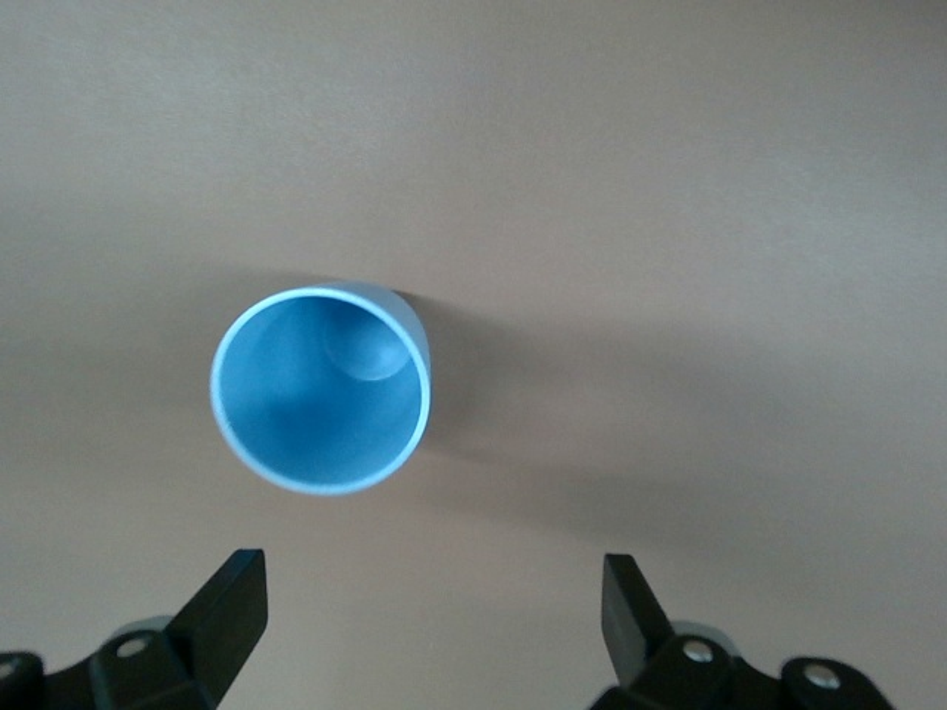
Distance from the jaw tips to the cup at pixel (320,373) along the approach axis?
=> To be level with the cup at pixel (320,373), the gripper must still advance 12.9 centimeters.
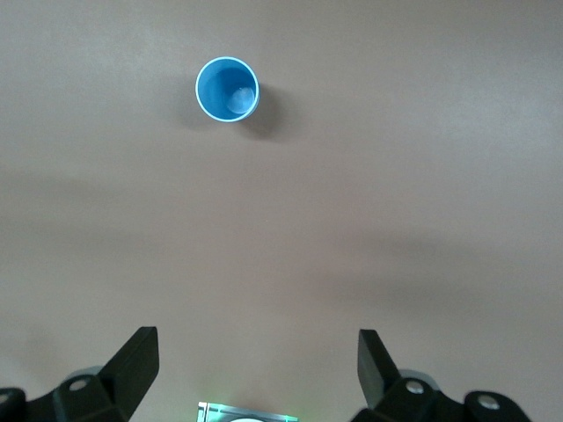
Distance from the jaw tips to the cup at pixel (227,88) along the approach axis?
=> To be level with the cup at pixel (227,88), the gripper must still advance 37.5 centimeters.
